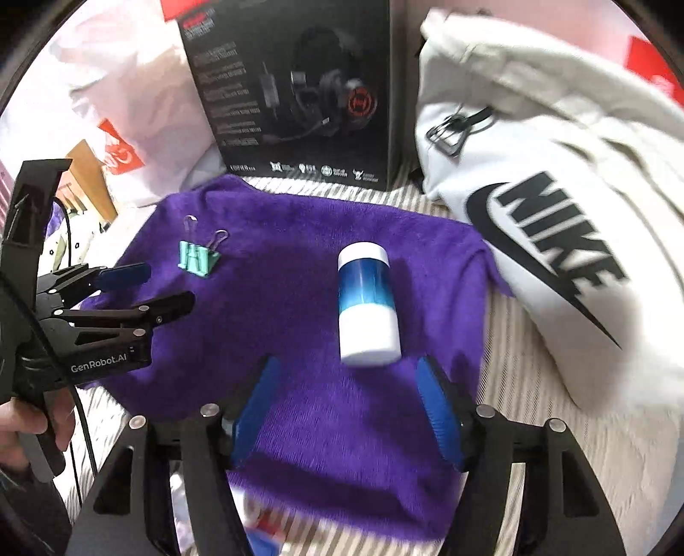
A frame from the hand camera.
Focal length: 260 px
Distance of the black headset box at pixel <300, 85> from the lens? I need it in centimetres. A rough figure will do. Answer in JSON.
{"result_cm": 18}
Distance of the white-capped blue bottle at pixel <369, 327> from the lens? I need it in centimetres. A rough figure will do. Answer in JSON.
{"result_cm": 14}
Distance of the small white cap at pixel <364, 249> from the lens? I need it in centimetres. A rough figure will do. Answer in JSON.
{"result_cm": 17}
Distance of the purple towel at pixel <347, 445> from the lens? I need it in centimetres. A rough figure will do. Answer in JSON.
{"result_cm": 14}
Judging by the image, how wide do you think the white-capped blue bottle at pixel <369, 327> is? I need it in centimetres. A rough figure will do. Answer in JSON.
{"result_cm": 3}
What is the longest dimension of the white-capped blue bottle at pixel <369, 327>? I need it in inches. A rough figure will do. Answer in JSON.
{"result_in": 3}
